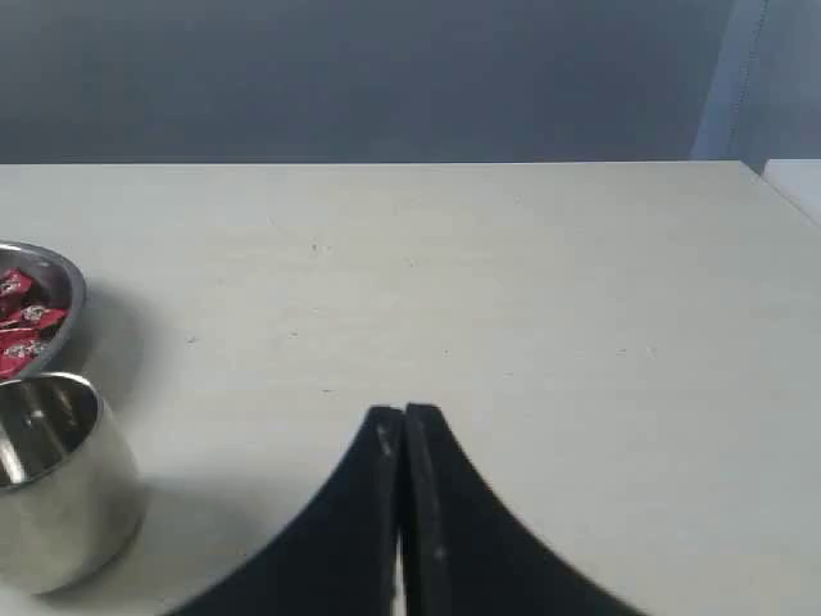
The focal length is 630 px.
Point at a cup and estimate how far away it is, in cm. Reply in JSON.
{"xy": [58, 494], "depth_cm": 24.8}
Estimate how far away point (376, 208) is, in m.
0.57
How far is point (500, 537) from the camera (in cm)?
7.4
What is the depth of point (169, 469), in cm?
33.3
